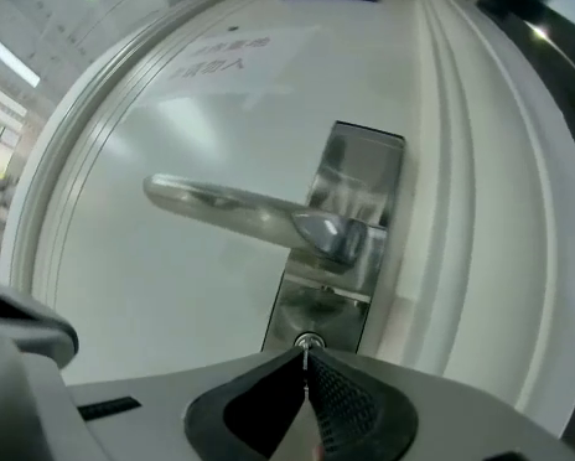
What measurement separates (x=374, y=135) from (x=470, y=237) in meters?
0.12

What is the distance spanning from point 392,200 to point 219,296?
161mm

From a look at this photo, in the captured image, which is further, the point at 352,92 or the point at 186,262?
the point at 352,92

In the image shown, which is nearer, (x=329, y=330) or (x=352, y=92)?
(x=329, y=330)

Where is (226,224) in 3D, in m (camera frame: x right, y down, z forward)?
(-0.032, -0.003, 0.097)

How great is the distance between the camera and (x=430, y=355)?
7.7 centimetres

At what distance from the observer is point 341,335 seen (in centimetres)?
11.1

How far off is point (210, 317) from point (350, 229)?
0.442ft

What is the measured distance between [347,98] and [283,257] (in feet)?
0.61

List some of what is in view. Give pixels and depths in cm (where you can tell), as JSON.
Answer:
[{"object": "key", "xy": [306, 346]}, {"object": "lock", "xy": [324, 296], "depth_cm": 12.2}, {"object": "handle", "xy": [237, 205], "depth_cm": 9.0}]

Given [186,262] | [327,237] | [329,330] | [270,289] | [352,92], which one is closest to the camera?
[327,237]

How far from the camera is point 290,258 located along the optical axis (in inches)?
5.40

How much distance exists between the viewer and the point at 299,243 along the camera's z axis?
84mm

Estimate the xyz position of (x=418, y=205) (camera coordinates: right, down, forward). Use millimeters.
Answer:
(102, -23, 128)

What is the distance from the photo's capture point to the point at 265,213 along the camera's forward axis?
0.280 ft

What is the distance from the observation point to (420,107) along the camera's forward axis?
16.3 cm

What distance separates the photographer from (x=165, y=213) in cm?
18.4

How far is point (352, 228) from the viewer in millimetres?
81
